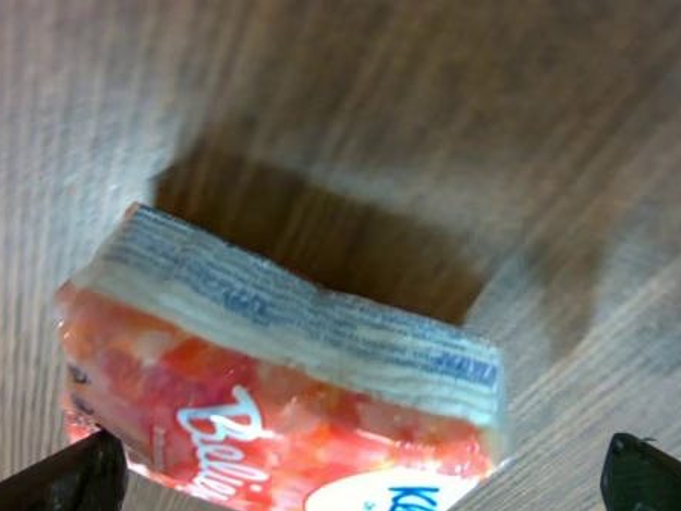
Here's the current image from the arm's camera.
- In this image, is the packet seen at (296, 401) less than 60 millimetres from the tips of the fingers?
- Yes.
